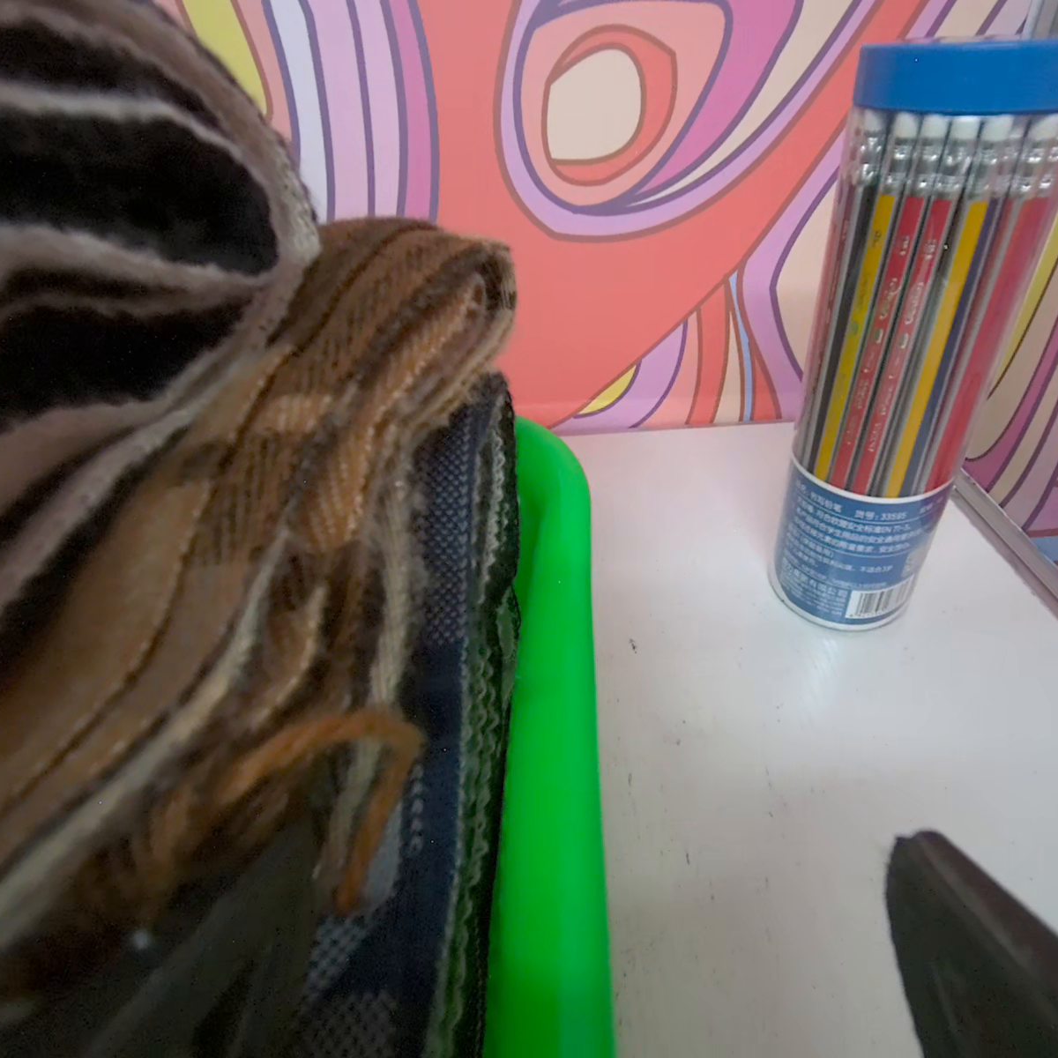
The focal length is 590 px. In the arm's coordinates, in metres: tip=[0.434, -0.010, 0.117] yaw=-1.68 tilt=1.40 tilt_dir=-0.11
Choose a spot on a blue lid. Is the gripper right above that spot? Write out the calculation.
Blue lid: at (986, 75)
Going straight down, the gripper lands at: (620, 895)
Offset right in the picture ~ 0.097 m
Offset up in the picture ~ 0.150 m
Picture right, in the arm's axes = (cos(yaw), sin(yaw)) = (cos(-1.68), sin(-1.68)) = (-0.109, -0.994)
Picture up, in the arm's axes = (-sin(yaw), cos(yaw)) = (0.994, -0.109)
Move = offset right * picture right + offset up * picture up = 0.097 * (-0.109, -0.994) + 0.150 * (0.994, -0.109) = (0.139, -0.113) m
New position = tip + move = (0.434, -0.010) + (0.139, -0.113) = (0.573, -0.123) m
Length of the move = sqrt(0.139**2 + (-0.113)**2) = 0.179 m
Lined up (within 0.02 m)? 0.179 >= 0.02, so no
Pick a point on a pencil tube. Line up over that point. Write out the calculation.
Pencil tube: at (909, 226)
Going straight down, the gripper lands at: (620, 895)
Offset right in the picture ~ 0.089 m
Offset up in the picture ~ 0.155 m
Picture right, in the arm's axes = (cos(yaw), sin(yaw)) = (cos(-1.68), sin(-1.68)) = (-0.109, -0.994)
Picture up, in the arm's axes = (-sin(yaw), cos(yaw)) = (0.994, -0.109)
Move = offset right * picture right + offset up * picture up = 0.089 * (-0.109, -0.994) + 0.155 * (0.994, -0.109) = (0.144, -0.105) m
New position = tip + move = (0.434, -0.010) + (0.144, -0.105) = (0.578, -0.115) m
Length of the move = sqrt(0.144**2 + (-0.105)**2) = 0.178 m
Lined up before the move (within 0.02 m)? 0.178 >= 0.02, so no
